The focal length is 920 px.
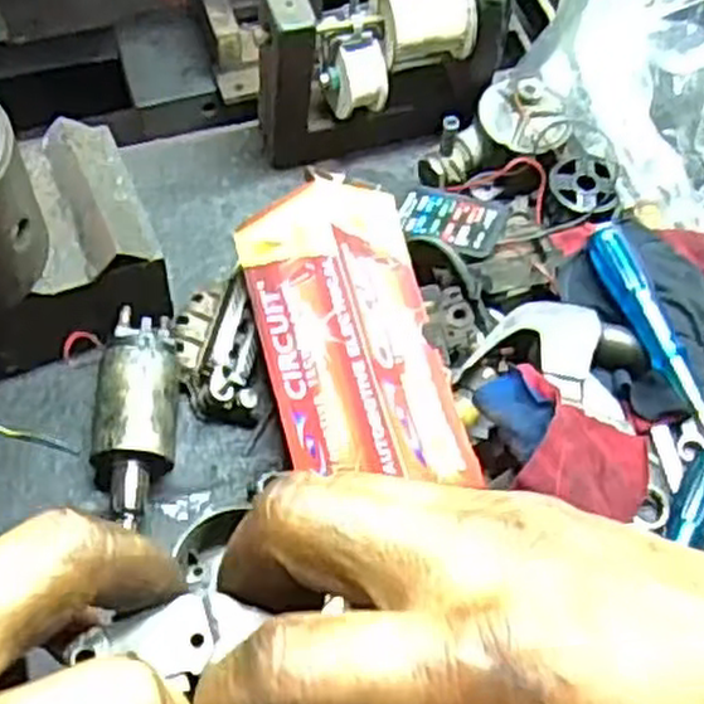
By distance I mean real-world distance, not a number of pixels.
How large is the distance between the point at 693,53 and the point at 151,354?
443 millimetres

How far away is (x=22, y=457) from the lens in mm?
569

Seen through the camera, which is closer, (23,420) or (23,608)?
(23,608)

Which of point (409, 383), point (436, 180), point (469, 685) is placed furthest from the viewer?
point (436, 180)

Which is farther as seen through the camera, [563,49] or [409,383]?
[563,49]

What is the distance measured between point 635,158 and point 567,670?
545 millimetres

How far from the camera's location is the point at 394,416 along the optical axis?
50.8 cm

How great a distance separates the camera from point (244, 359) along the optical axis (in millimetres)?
587

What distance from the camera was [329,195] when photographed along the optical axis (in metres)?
0.570

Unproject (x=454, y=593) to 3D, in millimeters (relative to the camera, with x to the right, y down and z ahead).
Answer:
(20, 48, 181)

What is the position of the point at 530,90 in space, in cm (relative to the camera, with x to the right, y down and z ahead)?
(12.4, -18.2, 66.0)

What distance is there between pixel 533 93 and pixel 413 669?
0.560 metres

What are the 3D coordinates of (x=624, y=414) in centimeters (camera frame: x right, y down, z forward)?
(17.4, 4.1, 59.6)

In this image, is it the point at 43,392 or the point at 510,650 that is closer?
the point at 510,650

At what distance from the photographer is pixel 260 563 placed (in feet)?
0.679

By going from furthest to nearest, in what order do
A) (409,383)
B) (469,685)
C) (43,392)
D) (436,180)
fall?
(436,180) → (43,392) → (409,383) → (469,685)

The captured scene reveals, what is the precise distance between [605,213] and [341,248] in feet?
0.703

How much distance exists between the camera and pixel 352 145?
2.282 feet

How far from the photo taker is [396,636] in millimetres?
173

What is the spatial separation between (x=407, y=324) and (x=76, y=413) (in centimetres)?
22.4

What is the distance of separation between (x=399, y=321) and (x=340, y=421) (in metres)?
0.076

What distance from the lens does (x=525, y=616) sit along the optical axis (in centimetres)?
17.0

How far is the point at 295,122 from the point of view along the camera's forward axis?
652mm
